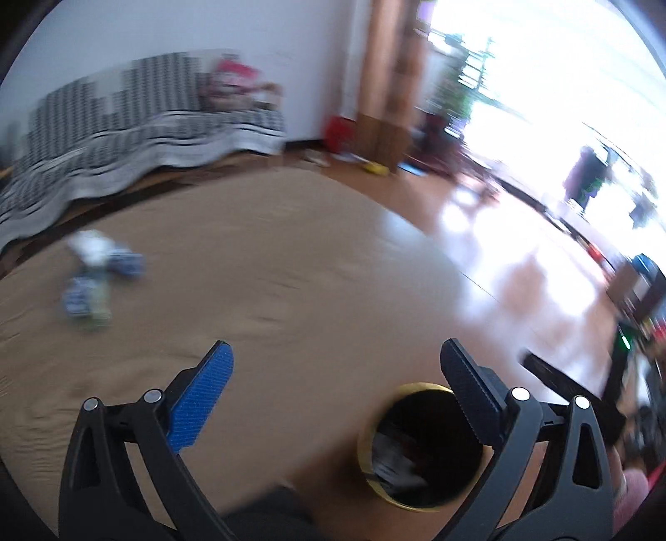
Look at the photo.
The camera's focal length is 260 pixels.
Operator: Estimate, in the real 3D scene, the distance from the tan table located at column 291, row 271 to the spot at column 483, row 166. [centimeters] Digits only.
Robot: 257.9
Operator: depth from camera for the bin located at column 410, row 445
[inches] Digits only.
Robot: 6.9
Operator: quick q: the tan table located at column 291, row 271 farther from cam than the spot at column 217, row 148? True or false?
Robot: false
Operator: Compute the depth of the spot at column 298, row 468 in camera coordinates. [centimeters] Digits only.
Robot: 15.9
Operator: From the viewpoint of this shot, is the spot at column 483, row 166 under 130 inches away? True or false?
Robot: true
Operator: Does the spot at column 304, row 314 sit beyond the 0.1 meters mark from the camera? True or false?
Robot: true
